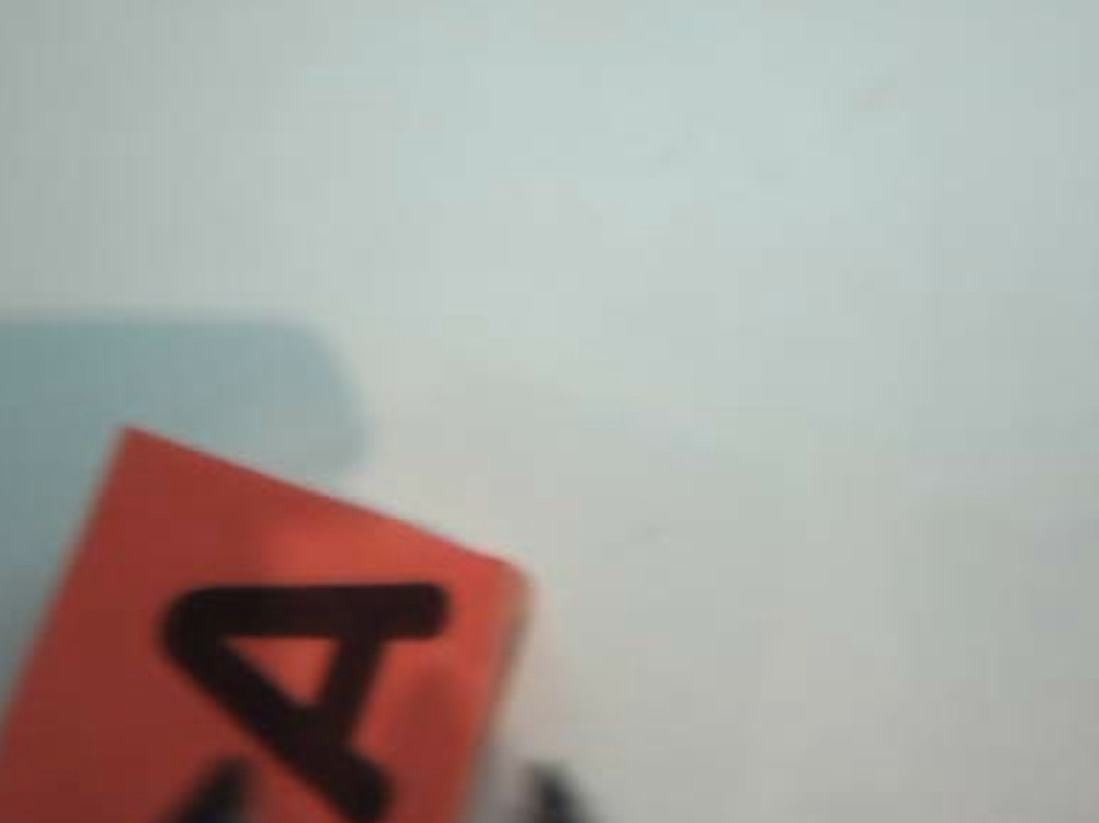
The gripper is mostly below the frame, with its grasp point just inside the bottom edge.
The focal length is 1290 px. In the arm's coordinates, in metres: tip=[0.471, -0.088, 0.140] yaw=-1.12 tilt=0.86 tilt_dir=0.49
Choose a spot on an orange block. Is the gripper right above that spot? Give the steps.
Orange block: pixel (237, 719)
Where the gripper would land: (440, 802)
Error right in the image ≈ -0.022 m
Error up in the image ≈ 0.008 m
Image right, in the arm's axes = (cos(yaw), sin(yaw)) = (cos(-1.12), sin(-1.12)) = (0.436, -0.900)
Image up, in the arm's axes = (-sin(yaw), cos(yaw)) = (0.900, 0.436)
Move = error right × image right + error up × image up = -0.022 × (0.436, -0.900) + 0.008 × (0.900, 0.436) = (-0.002, 0.023) m
Goal = tip + move = (0.471, -0.088) + (-0.002, 0.023) = (0.469, -0.065) m
Distance to move = √((-0.002)² + 0.023²) = 0.023 m
Lined up (within 0.02 m)? 0.023 ≥ 0.02, so no
